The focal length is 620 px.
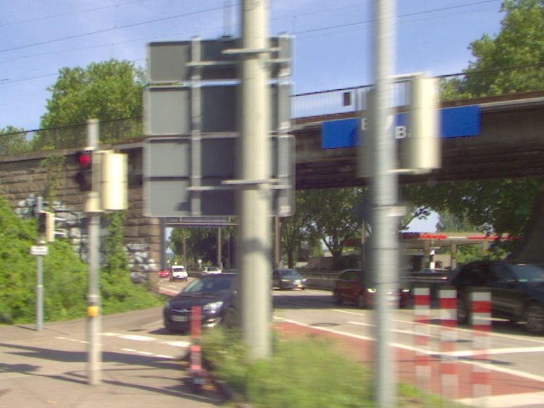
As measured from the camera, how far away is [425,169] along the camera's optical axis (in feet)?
19.6

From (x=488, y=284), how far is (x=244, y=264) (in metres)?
3.87

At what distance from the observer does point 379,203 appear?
5.92 m

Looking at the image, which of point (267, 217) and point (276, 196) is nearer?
point (267, 217)

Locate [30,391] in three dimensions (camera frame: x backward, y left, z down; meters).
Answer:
(-7.42, 3.07, 2.28)

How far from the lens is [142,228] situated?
25.0m

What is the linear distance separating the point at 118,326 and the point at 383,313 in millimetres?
12868

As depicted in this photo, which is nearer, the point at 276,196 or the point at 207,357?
the point at 207,357

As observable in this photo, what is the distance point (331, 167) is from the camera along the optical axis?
996 inches

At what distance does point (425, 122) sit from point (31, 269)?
18.0m

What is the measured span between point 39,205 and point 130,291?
320 inches

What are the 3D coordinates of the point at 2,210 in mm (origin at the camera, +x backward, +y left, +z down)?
(-24401, 11008, 194)

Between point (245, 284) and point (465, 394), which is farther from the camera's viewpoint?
point (245, 284)

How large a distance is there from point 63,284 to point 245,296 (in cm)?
1201

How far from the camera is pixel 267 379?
728cm

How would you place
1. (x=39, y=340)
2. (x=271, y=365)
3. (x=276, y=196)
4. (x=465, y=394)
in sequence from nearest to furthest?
(x=465, y=394)
(x=271, y=365)
(x=276, y=196)
(x=39, y=340)

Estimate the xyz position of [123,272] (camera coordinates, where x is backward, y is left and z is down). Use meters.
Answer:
(-23.94, 5.90, 2.57)

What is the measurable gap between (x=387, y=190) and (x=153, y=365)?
5.63 meters

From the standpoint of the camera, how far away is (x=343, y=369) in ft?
25.5

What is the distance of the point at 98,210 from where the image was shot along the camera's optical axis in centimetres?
827

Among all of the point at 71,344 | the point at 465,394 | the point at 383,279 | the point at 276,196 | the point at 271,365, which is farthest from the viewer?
the point at 71,344

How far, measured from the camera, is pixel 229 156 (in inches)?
374

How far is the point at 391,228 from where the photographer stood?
5899 millimetres
